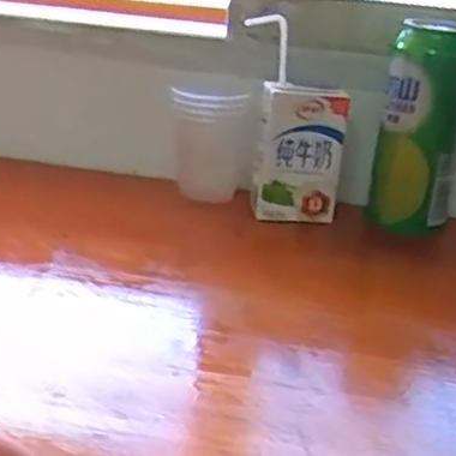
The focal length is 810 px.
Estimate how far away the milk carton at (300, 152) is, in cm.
67.9
